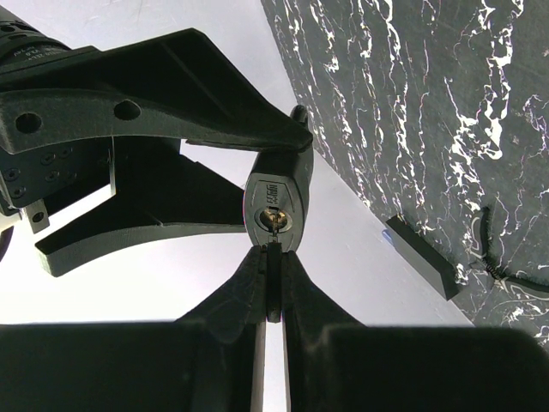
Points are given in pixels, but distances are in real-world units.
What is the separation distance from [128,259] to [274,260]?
840 mm

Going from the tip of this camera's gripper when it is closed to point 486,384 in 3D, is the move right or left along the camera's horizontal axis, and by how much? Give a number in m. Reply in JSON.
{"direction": "right", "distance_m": 0.018}

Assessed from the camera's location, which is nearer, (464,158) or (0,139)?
(0,139)

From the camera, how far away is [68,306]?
0.85m

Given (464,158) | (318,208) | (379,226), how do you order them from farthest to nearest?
(318,208) > (379,226) > (464,158)

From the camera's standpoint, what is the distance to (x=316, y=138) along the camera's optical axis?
954mm

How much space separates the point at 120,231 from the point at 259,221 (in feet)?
0.23

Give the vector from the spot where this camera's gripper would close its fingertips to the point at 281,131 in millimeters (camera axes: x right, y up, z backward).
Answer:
(4, 53, -19)

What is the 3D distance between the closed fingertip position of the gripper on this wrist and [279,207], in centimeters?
2.6

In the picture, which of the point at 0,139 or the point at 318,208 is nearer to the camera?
the point at 0,139

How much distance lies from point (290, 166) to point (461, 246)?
46.7 centimetres

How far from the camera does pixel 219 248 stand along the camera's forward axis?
3.090 ft

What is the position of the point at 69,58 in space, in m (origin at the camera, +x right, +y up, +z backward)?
(-0.075, 0.054, -0.137)

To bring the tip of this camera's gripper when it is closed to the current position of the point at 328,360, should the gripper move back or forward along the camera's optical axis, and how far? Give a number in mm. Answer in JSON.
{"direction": "back", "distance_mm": 113}

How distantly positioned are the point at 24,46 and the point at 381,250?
2.566 feet

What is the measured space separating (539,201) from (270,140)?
288 mm

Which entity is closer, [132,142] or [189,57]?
[189,57]

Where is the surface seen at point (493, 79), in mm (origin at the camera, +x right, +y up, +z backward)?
(173, 100, -288)

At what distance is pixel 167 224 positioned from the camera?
0.636 ft

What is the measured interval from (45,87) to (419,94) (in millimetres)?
368

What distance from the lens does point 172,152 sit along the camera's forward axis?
9.03 inches

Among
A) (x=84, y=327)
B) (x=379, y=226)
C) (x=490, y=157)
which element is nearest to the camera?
(x=84, y=327)

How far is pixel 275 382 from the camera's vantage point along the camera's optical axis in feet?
2.49

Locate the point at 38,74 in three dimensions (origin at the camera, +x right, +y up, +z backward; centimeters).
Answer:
(-8.1, 4.5, -12.8)

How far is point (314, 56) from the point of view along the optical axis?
0.61 metres

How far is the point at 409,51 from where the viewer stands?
0.37m

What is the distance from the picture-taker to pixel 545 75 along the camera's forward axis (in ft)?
0.81
